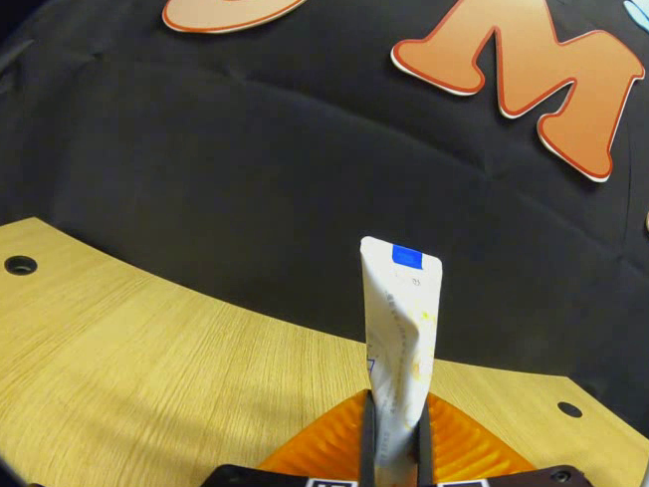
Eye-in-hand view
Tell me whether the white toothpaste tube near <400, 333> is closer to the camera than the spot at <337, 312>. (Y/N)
Y.
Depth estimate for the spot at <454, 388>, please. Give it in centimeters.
Roughly 37.6 cm.
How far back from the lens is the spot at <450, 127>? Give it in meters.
Roughly 0.348 m.
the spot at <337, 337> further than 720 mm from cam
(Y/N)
N.
